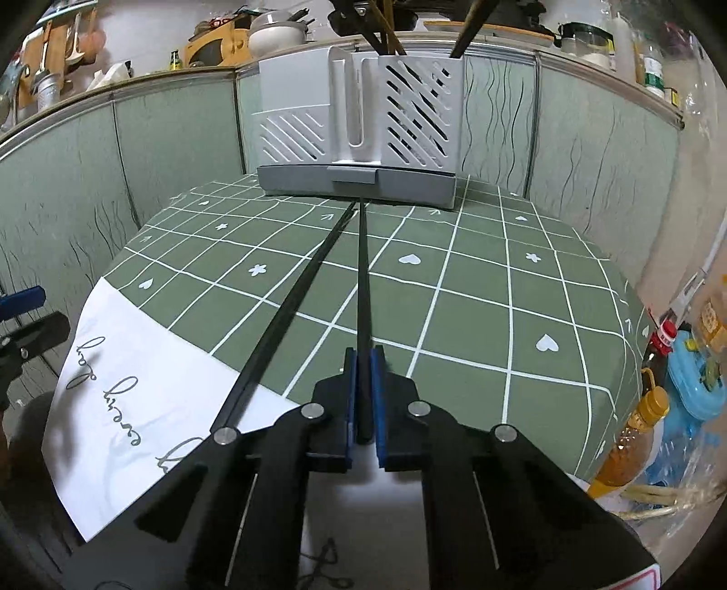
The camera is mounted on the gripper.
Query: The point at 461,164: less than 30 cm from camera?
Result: No
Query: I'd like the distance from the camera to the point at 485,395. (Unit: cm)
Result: 11.1 cm
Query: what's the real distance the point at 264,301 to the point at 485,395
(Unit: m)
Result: 0.134 m
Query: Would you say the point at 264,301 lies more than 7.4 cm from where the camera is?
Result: Yes
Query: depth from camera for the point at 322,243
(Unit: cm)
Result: 21.9 cm
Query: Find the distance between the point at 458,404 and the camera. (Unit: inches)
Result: 4.3 in
